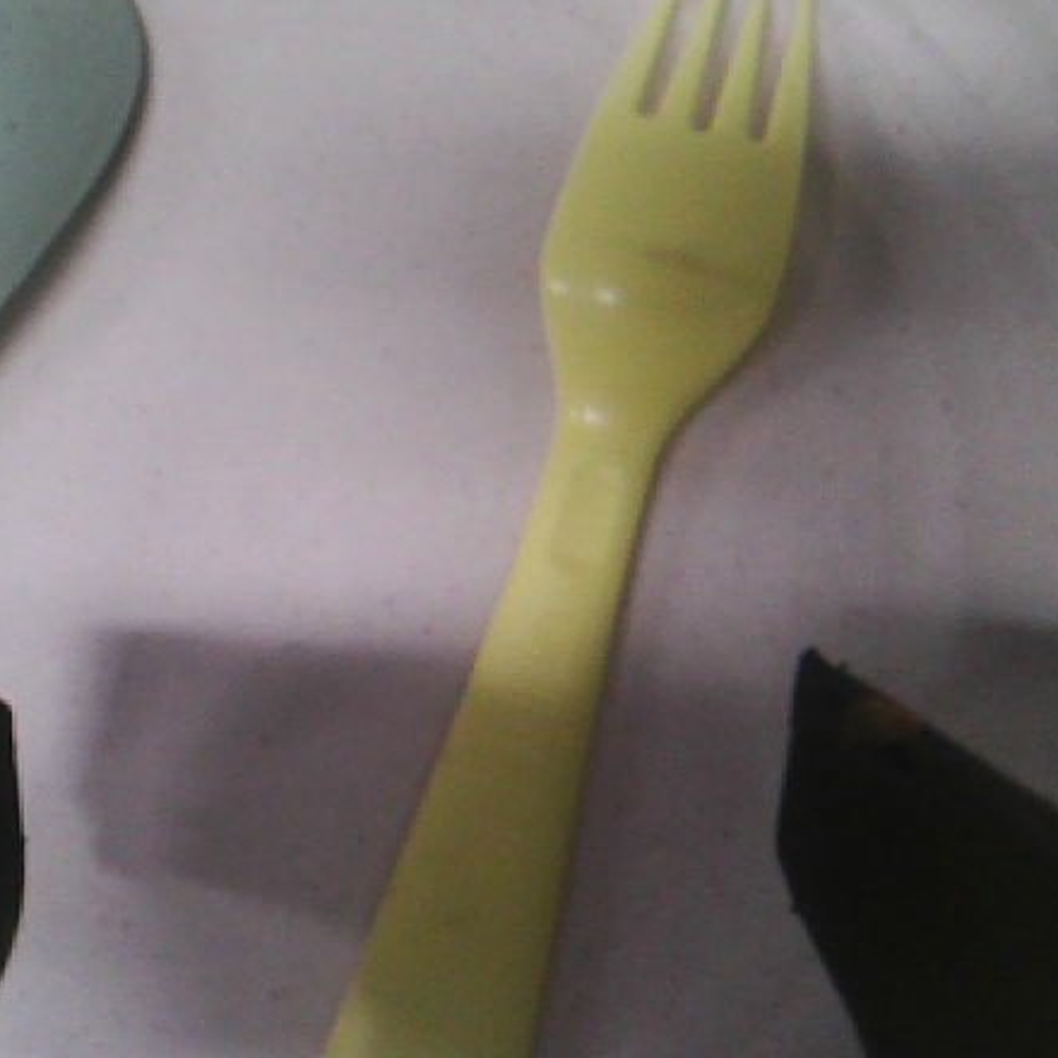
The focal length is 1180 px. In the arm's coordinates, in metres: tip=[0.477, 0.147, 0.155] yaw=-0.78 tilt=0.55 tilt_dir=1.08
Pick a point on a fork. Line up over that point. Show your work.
Fork: at (674, 215)
Spot straight below the gripper: (428, 760)
Gap right in the image ≈ 0.030 m
Gap up in the image ≈ 0.059 m
Image right, in the arm's axes = (cos(yaw), sin(yaw)) = (cos(-0.78), sin(-0.78)) = (0.711, -0.703)
Image up, in the arm's axes = (-sin(yaw), cos(yaw)) = (0.703, 0.711)
Move = gap right × image right + gap up × image up = 0.030 × (0.711, -0.703) + 0.059 × (0.703, 0.711) = (0.063, 0.021) m
Goal = tip + move = (0.477, 0.147) + (0.063, 0.021) = (0.540, 0.168) m
Length of the move = √(0.063² + 0.021²) = 0.066 m
Lined up already (within 0.02 m)? 0.066 ≥ 0.02, so no
